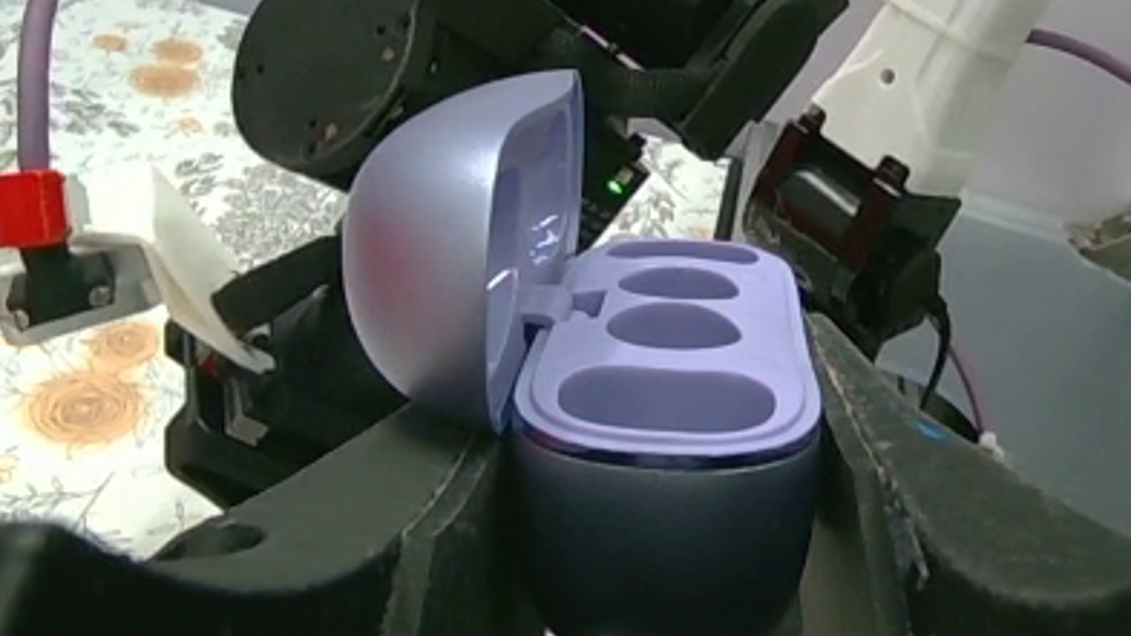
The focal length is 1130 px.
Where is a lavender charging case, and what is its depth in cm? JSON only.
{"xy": [640, 372], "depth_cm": 9.9}
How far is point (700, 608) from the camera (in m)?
0.092
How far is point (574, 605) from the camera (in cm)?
9.3
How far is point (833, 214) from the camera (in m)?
0.481
